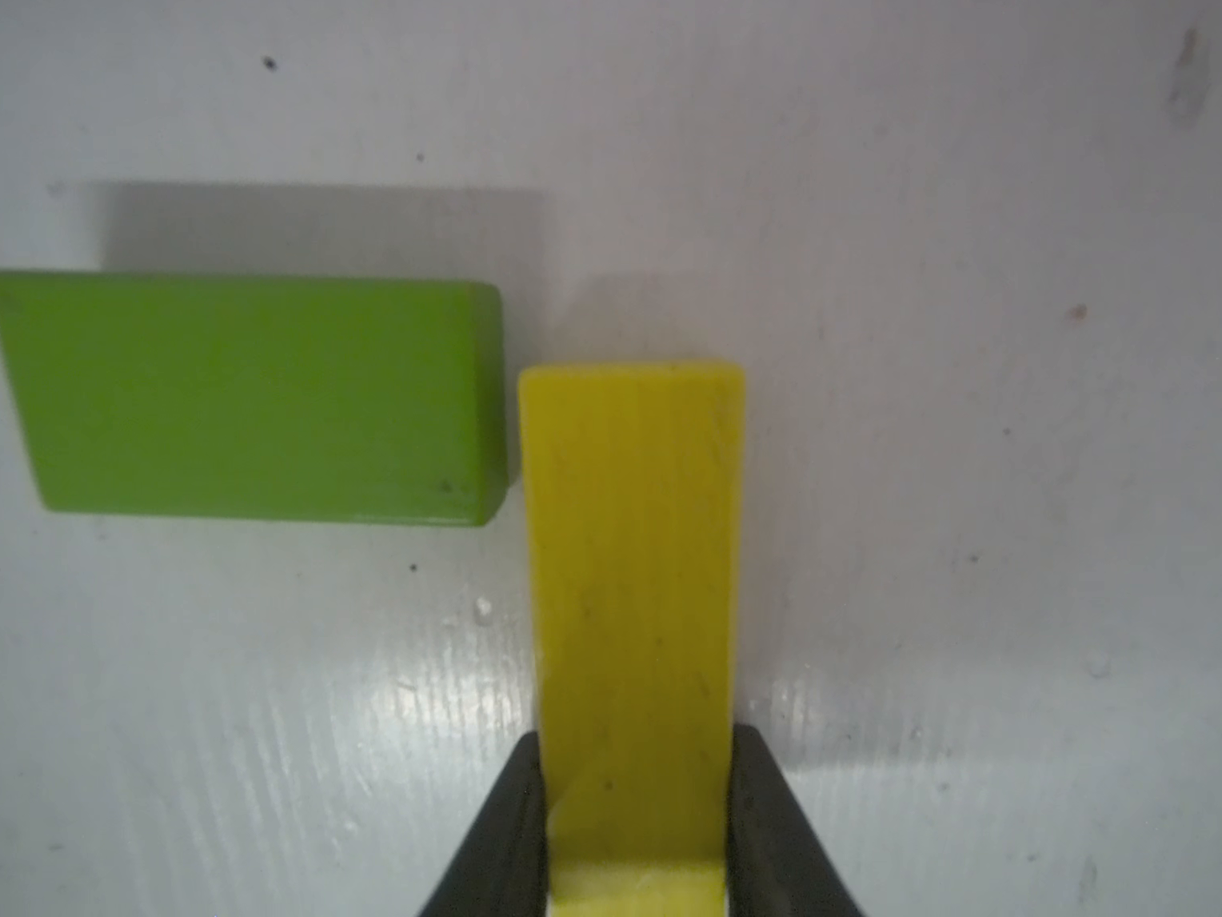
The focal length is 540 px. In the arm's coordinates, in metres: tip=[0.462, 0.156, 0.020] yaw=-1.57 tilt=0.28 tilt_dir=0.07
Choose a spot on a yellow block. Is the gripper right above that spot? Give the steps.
Yellow block: at (630, 579)
Spot straight below the gripper: (613, 759)
Offset right in the image ≈ 0.002 m
Offset up in the image ≈ 0.037 m
Image right, in the arm's axes = (cos(yaw), sin(yaw)) = (cos(-1.57), sin(-1.57)) = (0.001, -1.000)
Image up, in the arm's axes = (-sin(yaw), cos(yaw)) = (1.000, 0.001)
Move = offset right × image right + offset up × image up = 0.002 × (0.001, -1.000) + 0.037 × (1.000, 0.001) = (0.037, -0.002) m
Target = tip + move = (0.462, 0.156) + (0.037, -0.002) = (0.499, 0.154) m
Length of the move = √(0.037² + (-0.002)²) = 0.037 m
Lined up (within 0.02 m)? 0.037 ≥ 0.02, so no
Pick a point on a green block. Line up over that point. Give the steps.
Green block: at (247, 397)
Spot straight below the gripper: (613, 759)
Offset right in the image ≈ -0.048 m
Offset up in the image ≈ 0.060 m
Image right, in the arm's axes = (cos(yaw), sin(yaw)) = (cos(-1.57), sin(-1.57)) = (0.001, -1.000)
Image up, in the arm's axes = (-sin(yaw), cos(yaw)) = (1.000, 0.001)
Move = offset right × image right + offset up × image up = -0.048 × (0.001, -1.000) + 0.060 × (1.000, 0.001) = (0.060, 0.048) m
Target = tip + move = (0.462, 0.156) + (0.060, 0.048) = (0.522, 0.204) m
Length of the move = √(0.060² + 0.048²) = 0.077 m
Lined up to begin with (within 0.02 m)? 0.077 ≥ 0.02, so no
